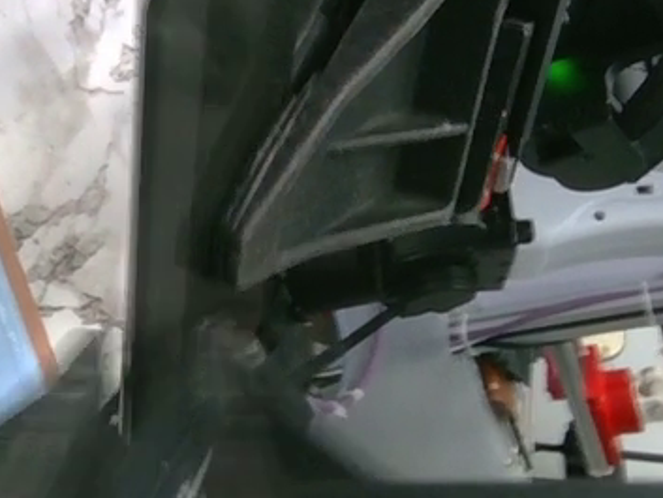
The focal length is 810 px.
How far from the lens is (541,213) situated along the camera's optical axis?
1.468 ft

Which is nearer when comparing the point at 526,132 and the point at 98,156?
the point at 526,132

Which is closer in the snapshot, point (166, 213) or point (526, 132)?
point (166, 213)

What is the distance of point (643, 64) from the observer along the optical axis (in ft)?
1.043

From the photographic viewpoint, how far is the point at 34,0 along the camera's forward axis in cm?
35.9

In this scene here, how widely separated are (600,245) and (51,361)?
0.951 feet

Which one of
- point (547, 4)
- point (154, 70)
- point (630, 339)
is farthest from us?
point (630, 339)

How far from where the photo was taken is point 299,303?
0.502 meters

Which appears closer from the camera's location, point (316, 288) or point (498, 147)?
point (498, 147)

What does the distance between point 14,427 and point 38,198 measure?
0.261 m

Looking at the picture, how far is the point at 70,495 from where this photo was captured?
0.244 ft

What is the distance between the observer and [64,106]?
1.190ft

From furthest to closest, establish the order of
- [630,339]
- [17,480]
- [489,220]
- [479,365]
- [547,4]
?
[630,339] > [479,365] > [489,220] > [547,4] > [17,480]

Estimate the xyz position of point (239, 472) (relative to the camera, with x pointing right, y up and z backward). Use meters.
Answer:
(-0.009, -0.022, -0.081)

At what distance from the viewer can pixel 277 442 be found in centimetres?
9.2

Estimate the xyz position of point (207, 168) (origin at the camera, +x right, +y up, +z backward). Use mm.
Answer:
(-23, 15, -148)

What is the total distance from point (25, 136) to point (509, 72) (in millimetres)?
214

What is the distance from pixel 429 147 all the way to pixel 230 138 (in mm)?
72

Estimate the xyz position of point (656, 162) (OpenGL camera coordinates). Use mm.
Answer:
(124, 34, -339)

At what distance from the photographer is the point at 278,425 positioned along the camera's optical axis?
0.097 metres

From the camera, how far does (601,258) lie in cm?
46.1

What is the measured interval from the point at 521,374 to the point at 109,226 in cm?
67.6

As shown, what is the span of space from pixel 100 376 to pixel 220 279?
52 millimetres
